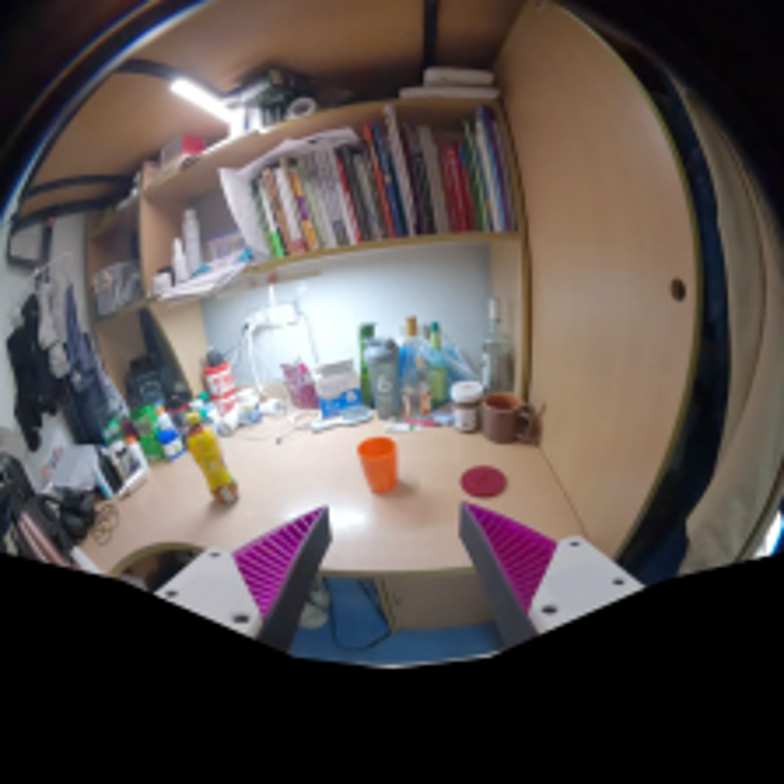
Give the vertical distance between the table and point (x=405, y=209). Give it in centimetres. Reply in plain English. It's 54.0cm up.
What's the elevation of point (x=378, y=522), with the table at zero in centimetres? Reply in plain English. Its height is 0.0cm.
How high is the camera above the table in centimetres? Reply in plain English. It's 42.1cm up.
